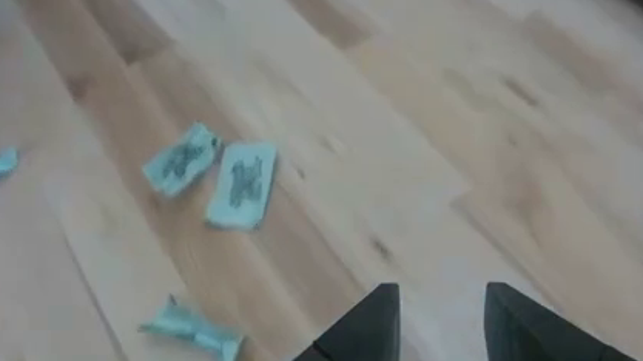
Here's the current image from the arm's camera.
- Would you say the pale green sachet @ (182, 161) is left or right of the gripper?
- Left.
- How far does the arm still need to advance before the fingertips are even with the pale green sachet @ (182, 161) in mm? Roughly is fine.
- Approximately 221 mm.
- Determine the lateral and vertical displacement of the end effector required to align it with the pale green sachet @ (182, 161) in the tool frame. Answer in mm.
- 149 mm to the left and 25 mm down.
